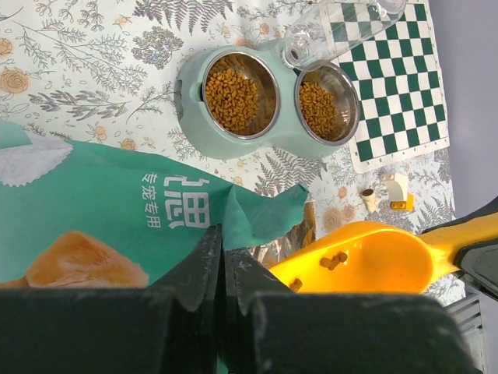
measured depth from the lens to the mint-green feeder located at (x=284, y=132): 47.8 cm.
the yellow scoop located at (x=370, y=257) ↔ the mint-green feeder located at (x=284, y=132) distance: 30.0 cm.
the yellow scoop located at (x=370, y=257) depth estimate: 20.4 cm.
